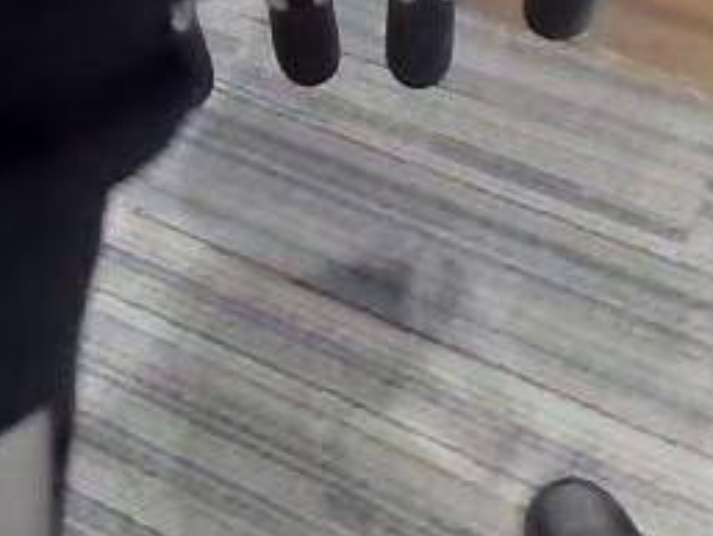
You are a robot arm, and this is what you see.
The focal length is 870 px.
Measured from the camera, point column 153, row 104 is 0.073 m away.
Point column 234, row 431 and point column 423, row 484 sit about 0.125 m from each other.
The vector from point column 350, row 154 to point column 153, row 104 has a length of 0.555 m.
The estimated depth of point column 350, row 154 from the camera is 0.624 m.
From where the picture was taken, point column 284, row 12 is about 0.169 m away.
In the real scene, point column 409, row 126 and point column 284, row 12 are separated by 0.464 m, point to point.
In camera coordinates, point column 409, row 126 has a depth of 0.628 m.
Looking through the camera, point column 234, row 431 is about 0.576 m away.
